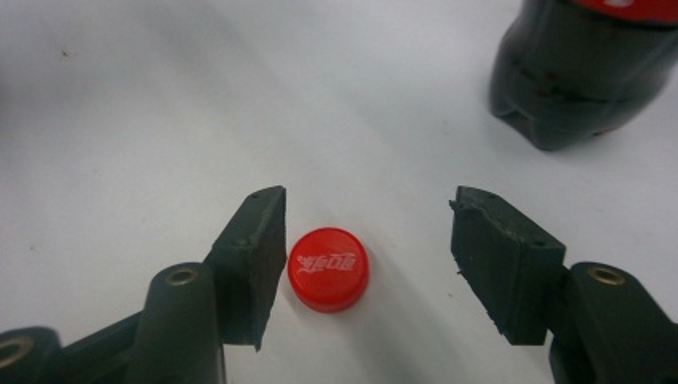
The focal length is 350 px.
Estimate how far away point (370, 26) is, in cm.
20.7
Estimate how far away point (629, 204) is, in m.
0.139
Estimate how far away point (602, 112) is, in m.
0.127
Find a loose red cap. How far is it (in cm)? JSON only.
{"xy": [330, 269], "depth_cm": 12.2}
